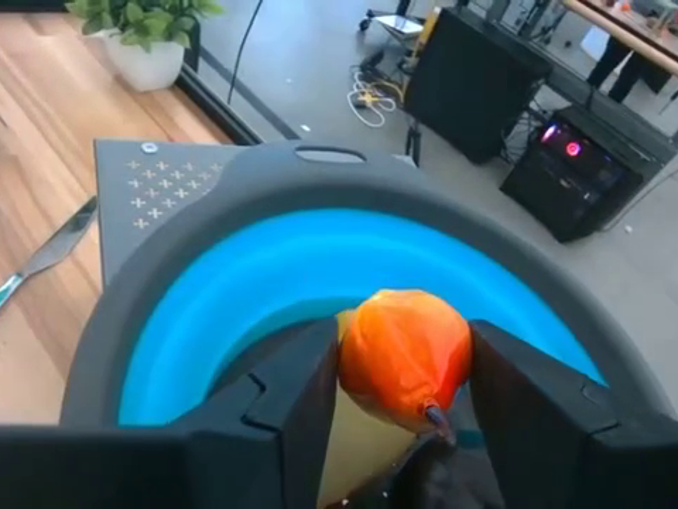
The estimated depth of the blue bowl at (209, 303) from the camera is 172 mm.
The estimated depth of the small orange fruit at (403, 344) from the camera is 94 mm.
The estimated depth of pixel (0, 318) from the camera is 349 mm.
The estimated depth of pixel (12, 365) from the camera is 330 mm.
The estimated depth of pixel (541, 51) from the camera is 2215 mm.
The estimated depth of pixel (367, 139) from the camera is 2296 mm.
Looking at pixel (581, 204) and pixel (213, 480), the camera sits closer to pixel (213, 480).
From where the picture was taken, pixel (579, 252) is about 2209 mm away.
